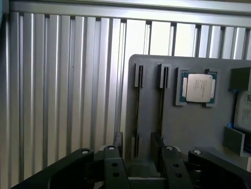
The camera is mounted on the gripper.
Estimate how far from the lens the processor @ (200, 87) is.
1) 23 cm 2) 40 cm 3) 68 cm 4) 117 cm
1) 23 cm
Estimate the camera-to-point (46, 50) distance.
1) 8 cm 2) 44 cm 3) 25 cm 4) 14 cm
3) 25 cm
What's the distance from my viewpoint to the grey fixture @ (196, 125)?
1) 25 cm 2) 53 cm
1) 25 cm
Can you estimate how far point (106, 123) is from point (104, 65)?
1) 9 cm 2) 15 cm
1) 9 cm
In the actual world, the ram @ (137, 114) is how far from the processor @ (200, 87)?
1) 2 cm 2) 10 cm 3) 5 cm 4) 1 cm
2) 10 cm
